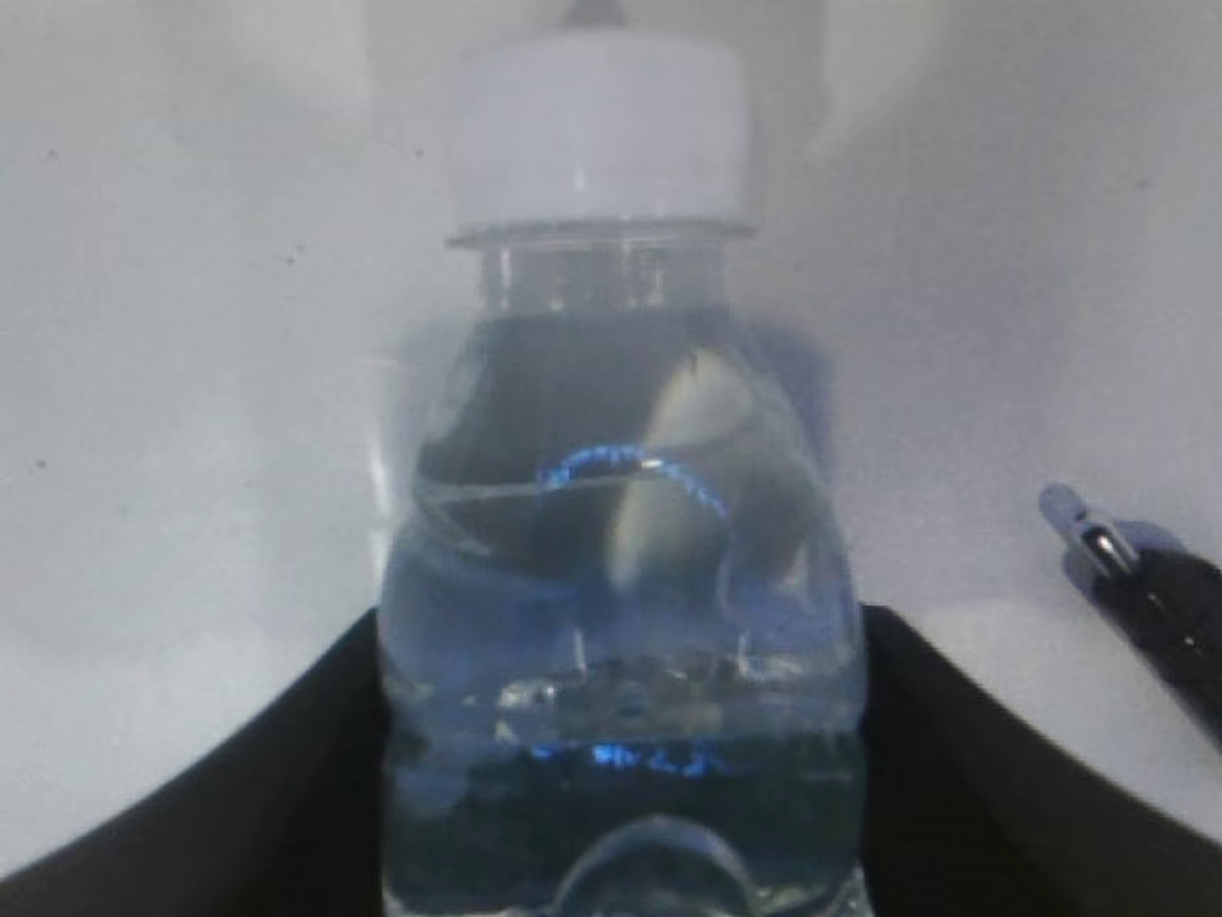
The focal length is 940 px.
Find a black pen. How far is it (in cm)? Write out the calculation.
Location: (1159, 593)
Edge pixels: (1120, 626), (1200, 558)
Apparent size = sqrt((1200 - 1120)^2 + (626 - 558)^2) = 105 px
True size: about 1.5 cm
Distance = focal length * true size / apparent size = 940 * 1.5 / 105 = 13.4 cm
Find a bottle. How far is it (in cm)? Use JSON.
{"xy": [621, 619], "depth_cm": 9.1}
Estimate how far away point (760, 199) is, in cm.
13.1
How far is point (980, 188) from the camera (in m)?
0.132
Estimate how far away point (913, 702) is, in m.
0.093
